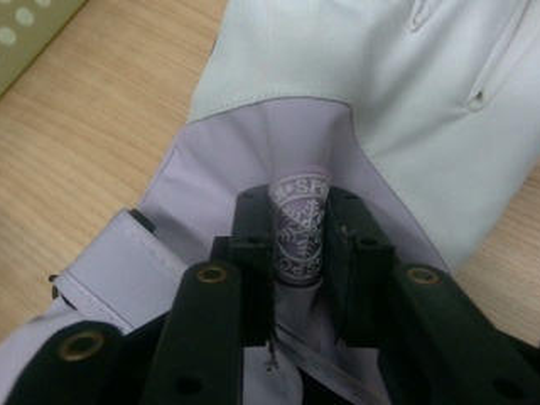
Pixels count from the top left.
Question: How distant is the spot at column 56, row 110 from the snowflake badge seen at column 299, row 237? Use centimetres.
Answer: 17.9

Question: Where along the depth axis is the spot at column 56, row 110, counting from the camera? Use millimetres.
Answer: 202

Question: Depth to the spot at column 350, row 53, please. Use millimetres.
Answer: 89

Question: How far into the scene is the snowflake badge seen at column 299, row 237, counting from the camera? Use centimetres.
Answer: 9.2

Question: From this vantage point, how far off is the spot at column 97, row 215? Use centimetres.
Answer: 17.9

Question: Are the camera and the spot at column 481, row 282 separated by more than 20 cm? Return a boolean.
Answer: False

